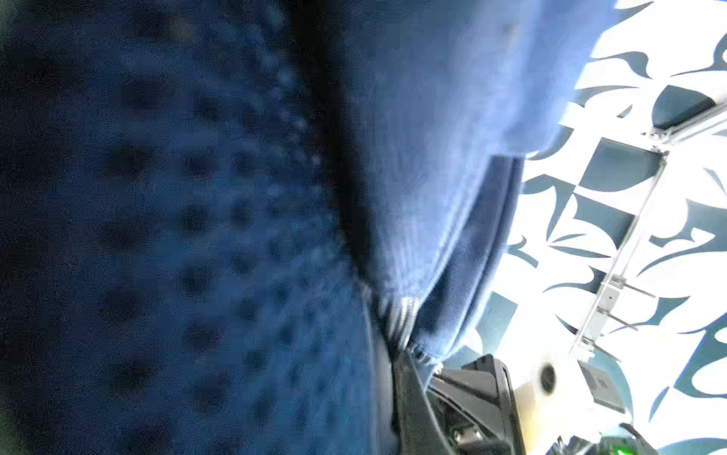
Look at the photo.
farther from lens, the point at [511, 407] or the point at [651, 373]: point at [651, 373]
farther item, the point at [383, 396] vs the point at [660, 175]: point at [660, 175]
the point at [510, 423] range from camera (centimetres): 20
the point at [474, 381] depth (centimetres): 22
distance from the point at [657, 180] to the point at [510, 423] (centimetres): 74
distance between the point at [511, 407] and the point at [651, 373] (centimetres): 68
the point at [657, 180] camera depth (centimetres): 60
